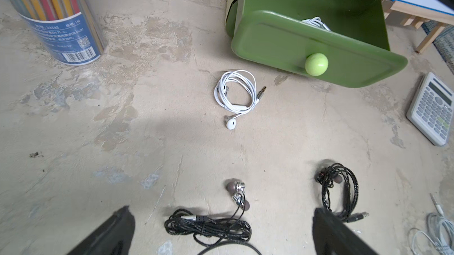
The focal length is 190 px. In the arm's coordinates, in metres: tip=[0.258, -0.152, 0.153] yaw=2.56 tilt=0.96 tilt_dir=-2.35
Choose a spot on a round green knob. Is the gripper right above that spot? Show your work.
Round green knob: at (317, 63)
Where the gripper would land: (194, 214)
Offset right in the image ≈ 0.111 m
Offset up in the image ≈ 0.137 m
Image right, in the arm's axes = (cos(yaw), sin(yaw)) = (cos(2.56), sin(2.56)) = (-0.836, 0.549)
Image up, in the arm's axes = (-sin(yaw), cos(yaw)) = (-0.549, -0.836)
Move = offset right × image right + offset up × image up = 0.111 × (-0.836, 0.549) + 0.137 × (-0.549, -0.836) = (-0.168, -0.054) m
Target = tip + move = (0.258, -0.152) + (-0.168, -0.054) = (0.090, -0.206) m
Length of the move = √((-0.168)² + (-0.054)²) = 0.176 m
Lined up (within 0.02 m)? 0.176 ≥ 0.02, so no
